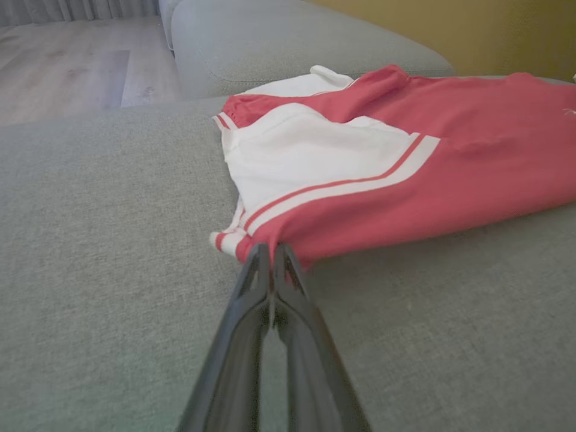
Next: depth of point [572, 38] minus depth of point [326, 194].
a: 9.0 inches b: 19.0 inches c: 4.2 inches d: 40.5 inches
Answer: b
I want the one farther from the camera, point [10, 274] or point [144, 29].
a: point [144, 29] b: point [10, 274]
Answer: a
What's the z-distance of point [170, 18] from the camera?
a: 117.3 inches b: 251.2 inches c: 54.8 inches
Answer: c
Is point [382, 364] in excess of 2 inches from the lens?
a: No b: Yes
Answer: b
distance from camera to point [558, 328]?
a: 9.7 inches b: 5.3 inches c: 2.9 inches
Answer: b
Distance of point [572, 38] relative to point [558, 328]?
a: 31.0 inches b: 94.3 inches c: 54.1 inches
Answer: a
